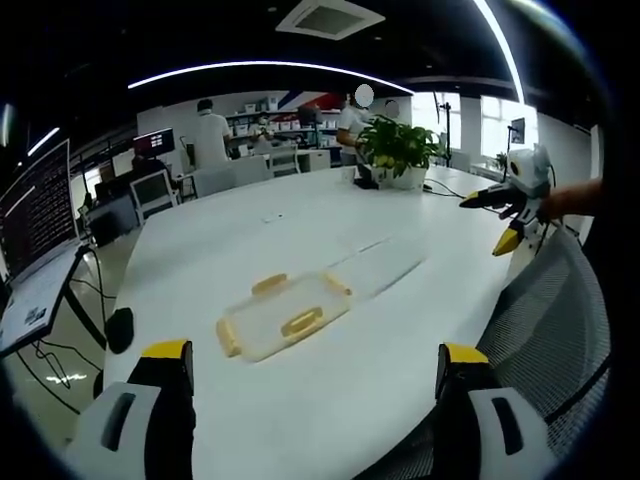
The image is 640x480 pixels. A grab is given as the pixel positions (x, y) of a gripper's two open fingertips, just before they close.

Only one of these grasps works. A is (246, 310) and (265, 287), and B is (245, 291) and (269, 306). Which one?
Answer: B

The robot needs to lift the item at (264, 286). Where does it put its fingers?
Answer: [[250, 299], [289, 282]]

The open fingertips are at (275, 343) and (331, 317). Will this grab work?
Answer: Yes

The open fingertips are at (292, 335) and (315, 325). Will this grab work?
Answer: No

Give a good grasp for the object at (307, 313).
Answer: [[277, 345], [327, 314]]

